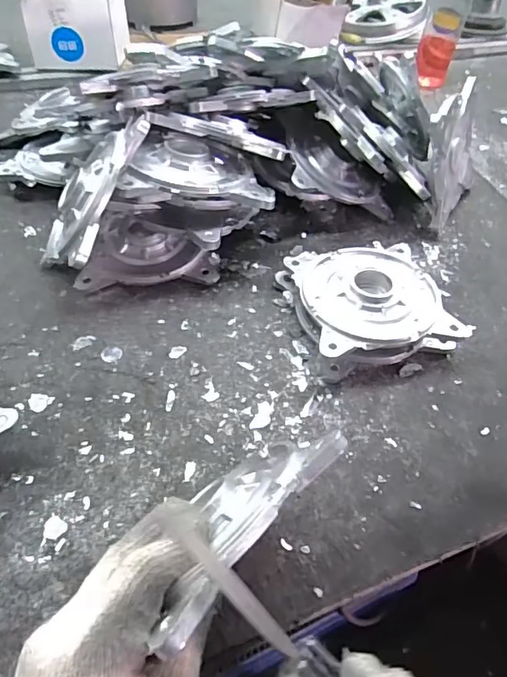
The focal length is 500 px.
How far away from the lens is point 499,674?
2.985 feet

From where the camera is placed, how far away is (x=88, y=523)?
38.1 cm

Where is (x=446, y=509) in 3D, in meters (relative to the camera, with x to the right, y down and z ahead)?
(0.156, 0.138, 0.406)

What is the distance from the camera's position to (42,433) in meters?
0.421

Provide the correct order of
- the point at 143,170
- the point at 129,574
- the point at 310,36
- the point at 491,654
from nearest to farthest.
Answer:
the point at 129,574, the point at 143,170, the point at 310,36, the point at 491,654

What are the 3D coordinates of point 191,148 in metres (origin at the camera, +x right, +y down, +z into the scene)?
(-0.063, -0.195, 0.509)

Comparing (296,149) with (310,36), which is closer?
(296,149)

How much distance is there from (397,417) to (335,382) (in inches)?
2.52

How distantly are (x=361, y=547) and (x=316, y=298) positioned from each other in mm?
225

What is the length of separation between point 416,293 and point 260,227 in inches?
8.05

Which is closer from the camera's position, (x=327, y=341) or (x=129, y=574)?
(x=129, y=574)

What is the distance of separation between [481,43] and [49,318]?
93.5 cm

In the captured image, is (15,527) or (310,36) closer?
(15,527)

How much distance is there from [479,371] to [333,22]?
2.227 ft

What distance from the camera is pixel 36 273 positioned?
1.719 ft

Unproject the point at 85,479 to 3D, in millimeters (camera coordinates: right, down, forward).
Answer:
(-131, 110, 399)

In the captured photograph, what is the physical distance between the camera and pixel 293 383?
0.470m

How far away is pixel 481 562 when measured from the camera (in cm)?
99.3

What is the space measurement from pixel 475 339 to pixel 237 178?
0.297 m

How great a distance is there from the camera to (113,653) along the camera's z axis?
0.228 meters

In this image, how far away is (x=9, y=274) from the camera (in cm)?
52.2

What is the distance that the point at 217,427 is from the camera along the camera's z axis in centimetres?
43.8

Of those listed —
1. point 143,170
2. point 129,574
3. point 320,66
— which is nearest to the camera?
point 129,574
